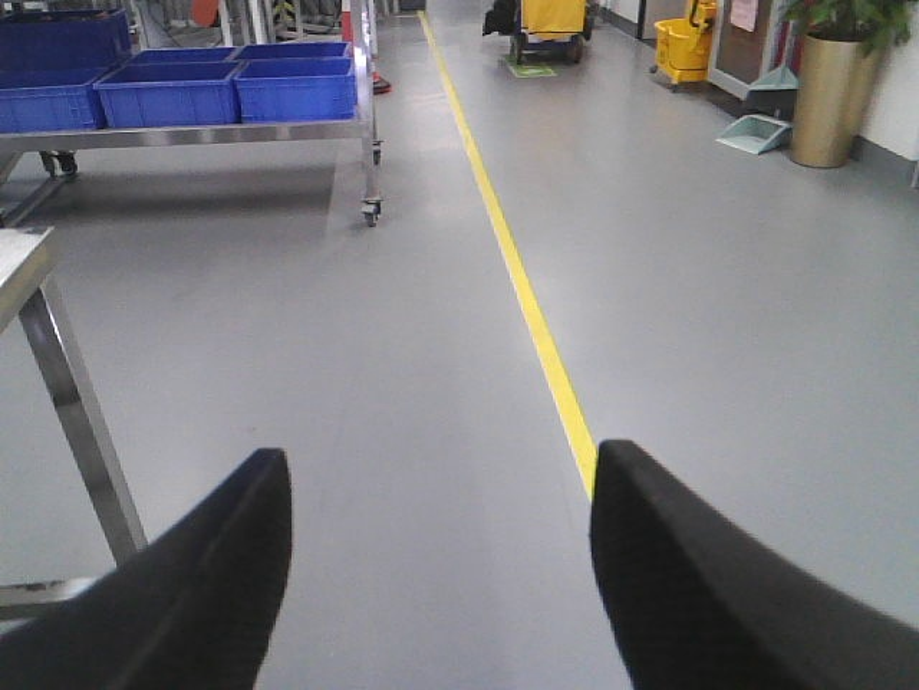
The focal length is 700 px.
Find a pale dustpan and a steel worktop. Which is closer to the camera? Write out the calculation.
Pale dustpan: pixel (754, 134), depth ≈ 358.1 cm
Steel worktop: pixel (25, 258), depth ≈ 83.1 cm
Depths: 83.1 < 358.1
Answer: steel worktop
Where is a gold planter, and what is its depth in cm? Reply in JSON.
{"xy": [830, 95], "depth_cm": 306.6}
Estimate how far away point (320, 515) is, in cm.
139.1
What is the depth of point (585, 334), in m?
1.97
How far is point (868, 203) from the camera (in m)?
2.85
